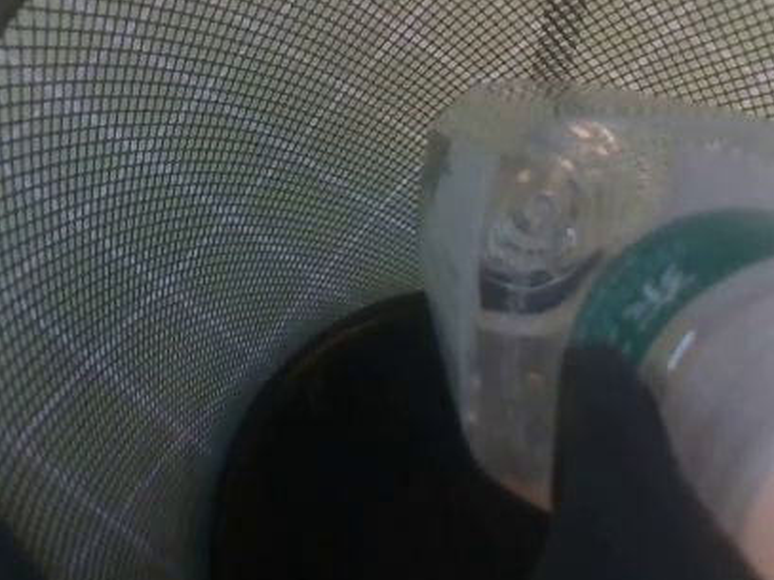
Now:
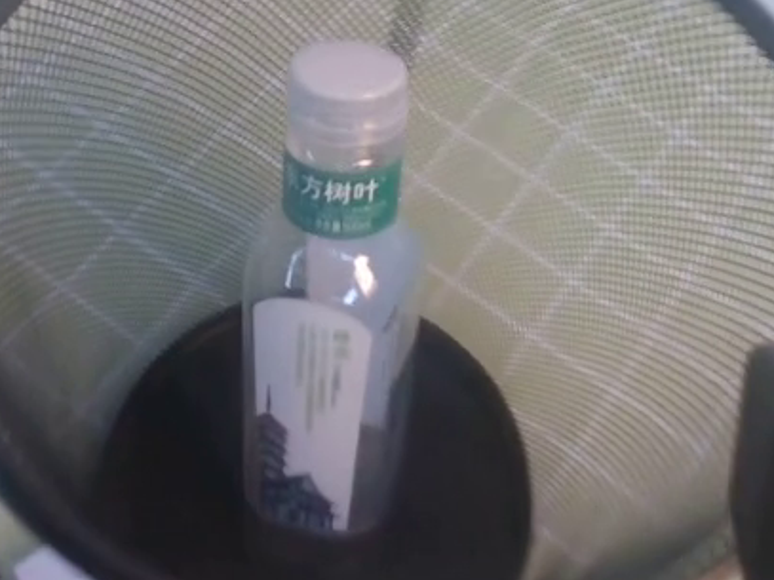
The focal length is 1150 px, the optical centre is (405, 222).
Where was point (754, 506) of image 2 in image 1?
on the gripper
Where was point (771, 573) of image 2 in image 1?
on the gripper
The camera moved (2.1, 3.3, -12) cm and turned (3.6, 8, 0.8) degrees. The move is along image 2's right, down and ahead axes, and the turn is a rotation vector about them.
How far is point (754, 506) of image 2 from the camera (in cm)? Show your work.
Match in image 1: it moves with the camera, so can't triangulate
Depth by eye ≈ 11.3 cm
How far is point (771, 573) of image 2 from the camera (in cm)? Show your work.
Match in image 1: it moves with the camera, so can't triangulate
Depth by eye ≈ 10.7 cm
